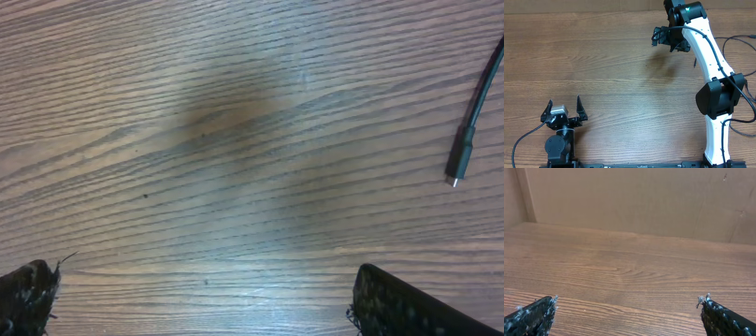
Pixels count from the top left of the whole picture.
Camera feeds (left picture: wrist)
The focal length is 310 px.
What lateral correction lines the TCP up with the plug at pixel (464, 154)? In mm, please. 171 mm right
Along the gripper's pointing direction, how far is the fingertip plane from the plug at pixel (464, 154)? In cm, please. About 11.7 cm
